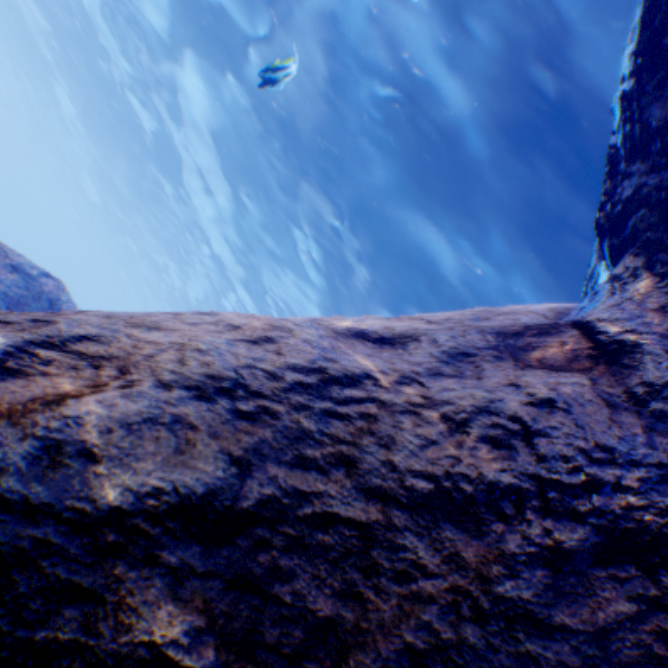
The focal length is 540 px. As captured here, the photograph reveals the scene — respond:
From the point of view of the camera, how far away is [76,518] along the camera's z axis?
143 cm

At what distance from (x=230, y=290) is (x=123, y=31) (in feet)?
39.2

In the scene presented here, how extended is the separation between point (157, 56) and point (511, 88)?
14.7 meters

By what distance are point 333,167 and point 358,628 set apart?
13.2 m

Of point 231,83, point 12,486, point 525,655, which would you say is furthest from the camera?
point 231,83

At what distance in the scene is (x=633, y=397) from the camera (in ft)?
7.50

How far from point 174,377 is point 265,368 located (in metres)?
0.37

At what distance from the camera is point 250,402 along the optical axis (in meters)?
1.83

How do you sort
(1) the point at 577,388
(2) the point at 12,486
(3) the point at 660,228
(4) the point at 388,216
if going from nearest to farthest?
(2) the point at 12,486, (1) the point at 577,388, (3) the point at 660,228, (4) the point at 388,216

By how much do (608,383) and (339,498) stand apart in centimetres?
135

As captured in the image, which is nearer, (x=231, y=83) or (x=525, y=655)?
(x=525, y=655)

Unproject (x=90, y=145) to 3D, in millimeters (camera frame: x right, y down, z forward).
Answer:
(-15917, -12249, 35212)

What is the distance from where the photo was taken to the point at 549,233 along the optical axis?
9.50 m

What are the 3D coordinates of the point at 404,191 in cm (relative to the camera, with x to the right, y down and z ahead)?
(154, -315, 1204)

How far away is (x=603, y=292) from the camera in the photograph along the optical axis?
3035 mm

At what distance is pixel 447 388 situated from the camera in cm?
233

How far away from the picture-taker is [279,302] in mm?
22542

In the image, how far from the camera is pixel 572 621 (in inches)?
67.1

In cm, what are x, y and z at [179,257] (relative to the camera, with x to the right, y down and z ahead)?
(-924, -457, 3223)

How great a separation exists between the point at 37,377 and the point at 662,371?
7.99 ft

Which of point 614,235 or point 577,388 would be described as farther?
point 614,235

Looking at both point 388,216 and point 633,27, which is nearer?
point 633,27

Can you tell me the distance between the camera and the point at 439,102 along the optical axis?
9865 millimetres
